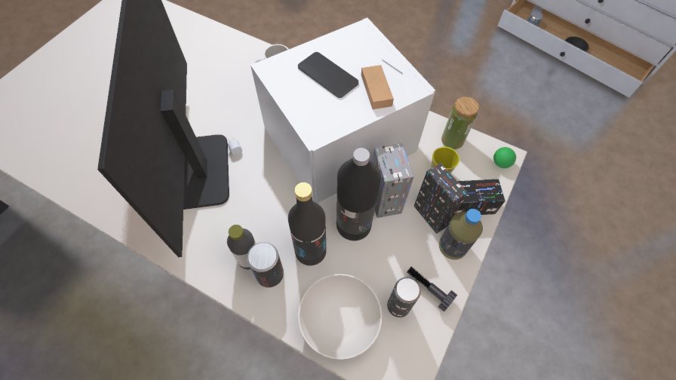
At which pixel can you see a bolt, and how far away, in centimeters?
(434, 289), 93.6 centimeters

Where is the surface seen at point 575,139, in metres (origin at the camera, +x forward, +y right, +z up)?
(2.230, 1.260, 0.267)

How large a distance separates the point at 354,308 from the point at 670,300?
1665mm

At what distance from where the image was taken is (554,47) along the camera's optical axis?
246.9 cm

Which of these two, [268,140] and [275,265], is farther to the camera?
[268,140]

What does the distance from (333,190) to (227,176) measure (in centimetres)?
28.3

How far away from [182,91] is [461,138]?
73.1 cm

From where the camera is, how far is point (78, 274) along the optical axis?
6.036ft

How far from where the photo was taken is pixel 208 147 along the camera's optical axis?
1.144 meters

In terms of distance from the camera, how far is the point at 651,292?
183.2 cm

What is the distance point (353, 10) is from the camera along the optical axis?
8.896ft

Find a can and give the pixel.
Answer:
[404, 297]

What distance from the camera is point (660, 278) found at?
6.115ft

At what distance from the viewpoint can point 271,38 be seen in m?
2.580

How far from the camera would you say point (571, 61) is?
245.0 cm

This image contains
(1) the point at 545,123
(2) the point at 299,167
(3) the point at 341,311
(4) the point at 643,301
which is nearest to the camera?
(3) the point at 341,311

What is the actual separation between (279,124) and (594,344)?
63.20 inches

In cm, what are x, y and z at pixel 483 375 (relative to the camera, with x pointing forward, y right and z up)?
(166.2, 57.5, -73.3)

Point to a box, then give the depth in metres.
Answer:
(392,179), 0.903 metres

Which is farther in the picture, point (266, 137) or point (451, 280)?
point (266, 137)
